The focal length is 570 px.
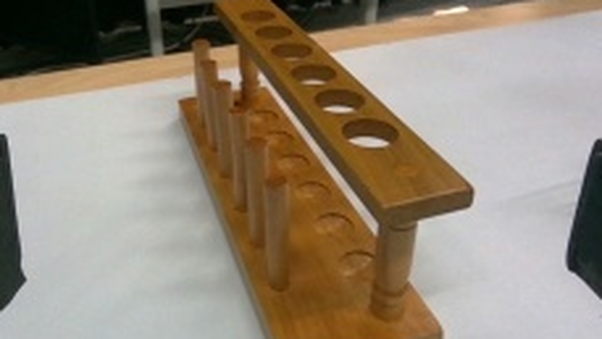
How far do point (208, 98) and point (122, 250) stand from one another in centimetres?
10.0

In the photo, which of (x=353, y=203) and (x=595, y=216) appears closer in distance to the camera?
(x=595, y=216)

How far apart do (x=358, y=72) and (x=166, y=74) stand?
17.7 centimetres

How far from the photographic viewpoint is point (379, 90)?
45.7cm

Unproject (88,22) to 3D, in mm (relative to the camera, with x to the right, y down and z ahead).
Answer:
(-624, -432, 1600)

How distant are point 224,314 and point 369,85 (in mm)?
258

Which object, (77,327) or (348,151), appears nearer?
(348,151)

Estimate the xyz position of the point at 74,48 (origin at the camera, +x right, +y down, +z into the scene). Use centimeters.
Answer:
(-69.9, -37.3, 168.6)

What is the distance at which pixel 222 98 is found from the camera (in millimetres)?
300

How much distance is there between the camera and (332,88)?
0.27 metres

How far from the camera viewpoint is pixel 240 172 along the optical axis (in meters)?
0.29

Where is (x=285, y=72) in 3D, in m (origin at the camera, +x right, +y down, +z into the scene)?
(-0.008, -0.048, 0.280)

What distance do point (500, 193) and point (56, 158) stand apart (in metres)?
0.28

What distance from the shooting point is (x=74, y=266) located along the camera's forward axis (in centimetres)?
28.4

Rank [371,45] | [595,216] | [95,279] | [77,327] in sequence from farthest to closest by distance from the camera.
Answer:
1. [371,45]
2. [95,279]
3. [77,327]
4. [595,216]

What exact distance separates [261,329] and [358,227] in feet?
0.25

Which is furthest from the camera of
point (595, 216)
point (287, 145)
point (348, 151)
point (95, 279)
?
point (287, 145)

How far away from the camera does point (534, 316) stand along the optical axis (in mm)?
273

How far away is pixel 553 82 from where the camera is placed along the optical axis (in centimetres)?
47.3

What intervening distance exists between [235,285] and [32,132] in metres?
0.21

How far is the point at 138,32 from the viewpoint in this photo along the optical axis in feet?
7.13

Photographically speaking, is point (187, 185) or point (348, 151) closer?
point (348, 151)

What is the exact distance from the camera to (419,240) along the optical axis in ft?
1.02
